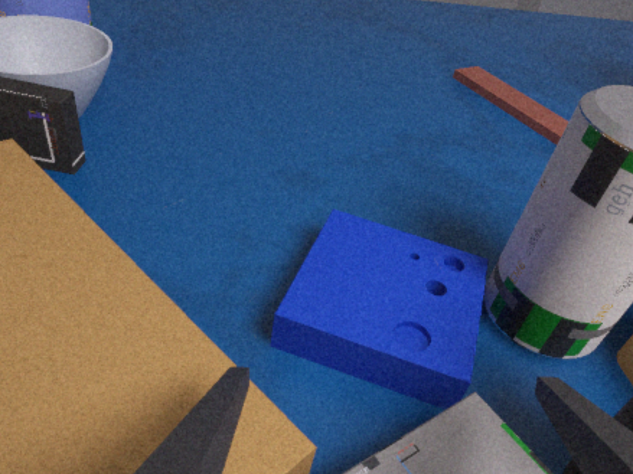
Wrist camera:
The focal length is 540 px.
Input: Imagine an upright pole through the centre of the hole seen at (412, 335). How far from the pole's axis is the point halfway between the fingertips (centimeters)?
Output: 6 cm.
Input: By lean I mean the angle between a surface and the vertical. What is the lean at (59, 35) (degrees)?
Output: 22 deg.
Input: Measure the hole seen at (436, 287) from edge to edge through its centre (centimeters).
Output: 1 cm.
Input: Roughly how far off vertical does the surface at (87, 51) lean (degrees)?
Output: 25 deg.
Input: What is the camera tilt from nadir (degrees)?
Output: 51 deg.
